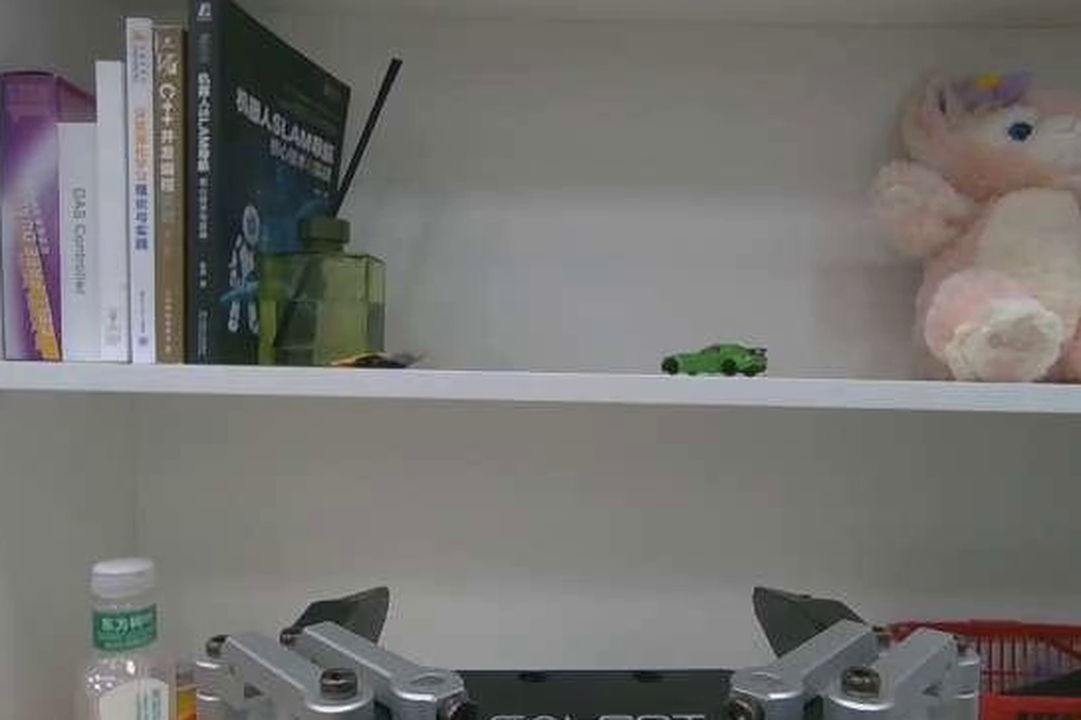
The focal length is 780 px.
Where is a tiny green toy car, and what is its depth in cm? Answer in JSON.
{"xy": [720, 358], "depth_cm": 59.1}
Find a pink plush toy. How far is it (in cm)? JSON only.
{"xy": [1012, 205], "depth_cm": 62.0}
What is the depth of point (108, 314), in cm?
55.4
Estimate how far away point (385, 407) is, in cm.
74.3
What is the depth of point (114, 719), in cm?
53.2
